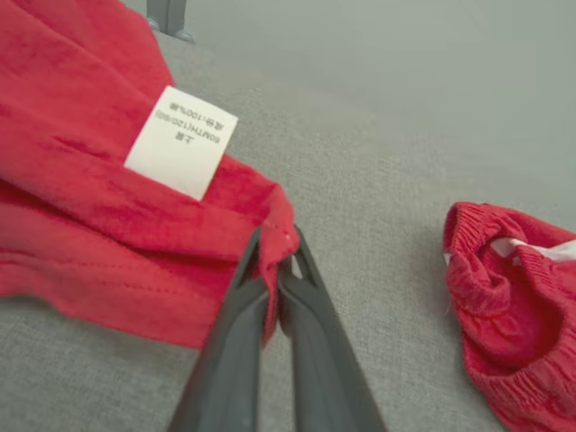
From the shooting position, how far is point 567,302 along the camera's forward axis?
17.4 centimetres

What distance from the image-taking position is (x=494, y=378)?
0.17m

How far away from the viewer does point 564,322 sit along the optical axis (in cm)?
16.4

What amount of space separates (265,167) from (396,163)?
12.0cm

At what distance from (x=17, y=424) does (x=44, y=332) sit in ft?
0.11

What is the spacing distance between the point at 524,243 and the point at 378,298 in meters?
0.10

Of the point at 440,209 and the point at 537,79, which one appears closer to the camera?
the point at 440,209

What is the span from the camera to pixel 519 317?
0.19m

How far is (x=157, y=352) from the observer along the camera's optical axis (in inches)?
5.70

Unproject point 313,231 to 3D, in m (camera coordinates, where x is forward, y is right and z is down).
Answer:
(0.214, 0.015, 0.009)

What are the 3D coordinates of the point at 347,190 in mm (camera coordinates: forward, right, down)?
(250, 41, -17)

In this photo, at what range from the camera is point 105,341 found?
0.461 feet

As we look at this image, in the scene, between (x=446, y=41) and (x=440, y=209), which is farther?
(x=446, y=41)

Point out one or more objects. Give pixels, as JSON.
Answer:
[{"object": "red hem", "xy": [277, 235]}]

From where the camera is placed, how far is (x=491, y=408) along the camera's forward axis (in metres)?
0.18

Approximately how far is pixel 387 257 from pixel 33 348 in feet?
0.61

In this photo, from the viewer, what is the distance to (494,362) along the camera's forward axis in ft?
0.61

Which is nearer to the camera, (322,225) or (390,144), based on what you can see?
(322,225)
